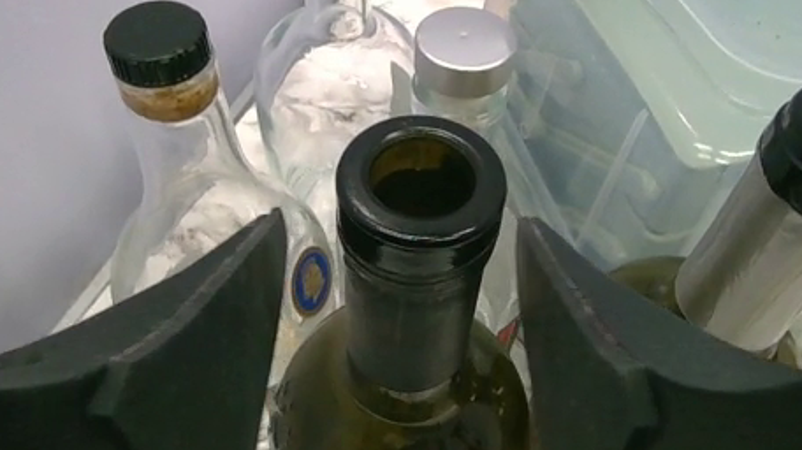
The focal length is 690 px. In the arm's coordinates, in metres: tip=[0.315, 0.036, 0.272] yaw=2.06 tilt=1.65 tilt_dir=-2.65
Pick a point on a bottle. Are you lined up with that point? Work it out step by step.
Bottle: at (400, 413)
Spot straight below the gripper: (400, 233)
Error right in the image ≈ 0.001 m
Error up in the image ≈ -0.028 m
Image right, in the arm's axes = (cos(yaw), sin(yaw)) = (cos(2.06), sin(2.06)) = (-0.470, 0.883)
Image up, in the arm's axes = (-sin(yaw), cos(yaw)) = (-0.883, -0.470)
Move = error right × image right + error up × image up = 0.001 × (-0.470, 0.883) + (-0.028) × (-0.883, -0.470) = (0.024, 0.014) m
New position = tip + move = (0.315, 0.036) + (0.024, 0.014) = (0.339, 0.050) m
Length of the move = √(0.024² + 0.014²) = 0.028 m
Lined up (within 0.02 m)? 0.028 ≥ 0.02, so no
